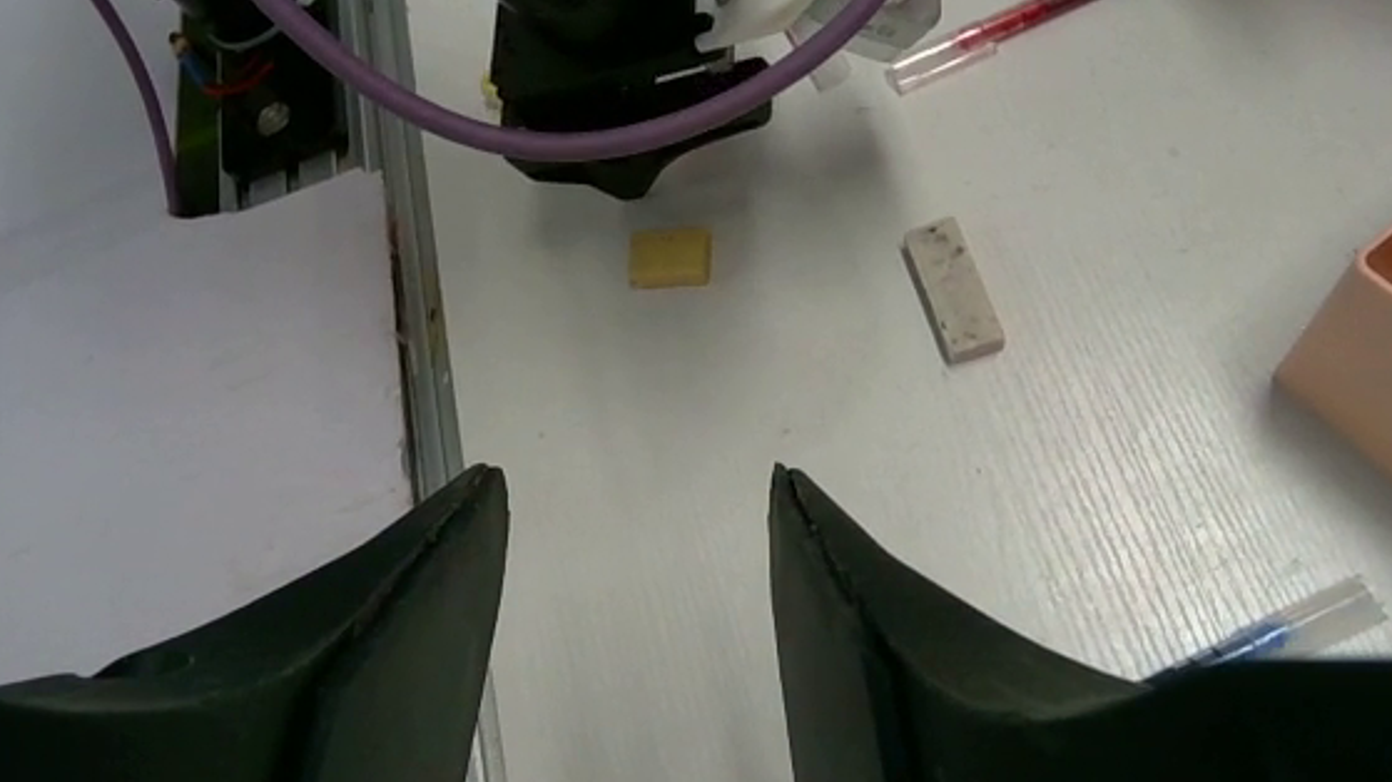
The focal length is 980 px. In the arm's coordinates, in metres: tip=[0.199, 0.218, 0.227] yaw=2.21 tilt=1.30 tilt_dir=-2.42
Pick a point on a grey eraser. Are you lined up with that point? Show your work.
Grey eraser: at (952, 287)
Where the gripper would land if lowered vertically: (830, 664)
Gap right in the image ≈ 0.054 m
Gap up in the image ≈ 0.133 m
Image right, in the arm's axes = (cos(yaw), sin(yaw)) = (cos(2.21), sin(2.21)) = (-0.597, 0.803)
Image up, in the arm's axes = (-sin(yaw), cos(yaw)) = (-0.803, -0.597)
Move = gap right × image right + gap up × image up = 0.054 × (-0.597, 0.803) + 0.133 × (-0.803, -0.597) = (-0.139, -0.036) m
Target = tip + move = (0.199, 0.218) + (-0.139, -0.036) = (0.060, 0.182) m
Distance to move = √((-0.139)² + (-0.036)²) = 0.144 m
Lined up (within 0.02 m)? 0.144 ≥ 0.02, so no
